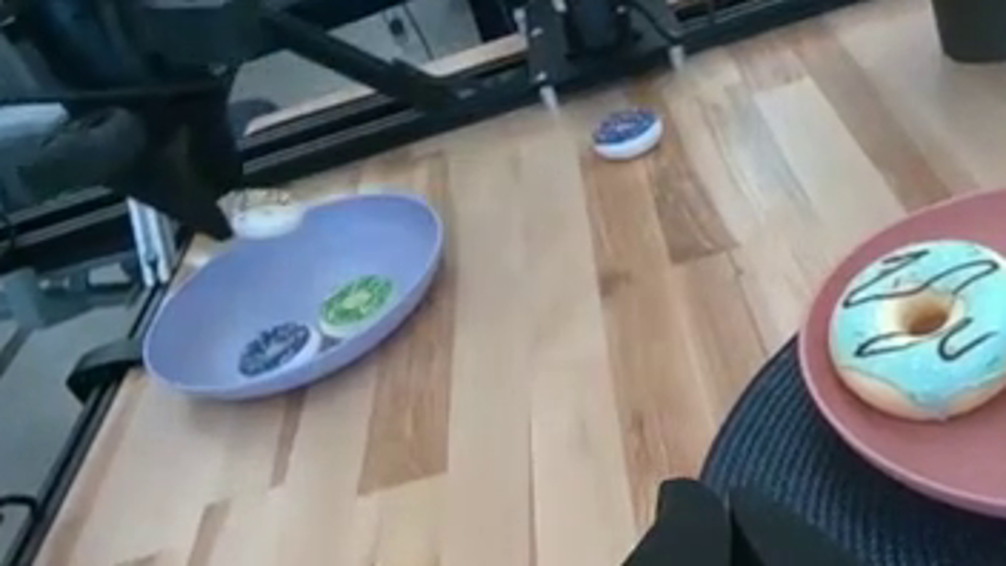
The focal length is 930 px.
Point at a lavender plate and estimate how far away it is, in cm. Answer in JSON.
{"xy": [367, 235], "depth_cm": 62.1}
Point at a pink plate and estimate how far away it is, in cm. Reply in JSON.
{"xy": [964, 458], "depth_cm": 34.6}
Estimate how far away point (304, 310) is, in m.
0.58
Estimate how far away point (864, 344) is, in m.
0.37
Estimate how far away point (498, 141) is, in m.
0.71
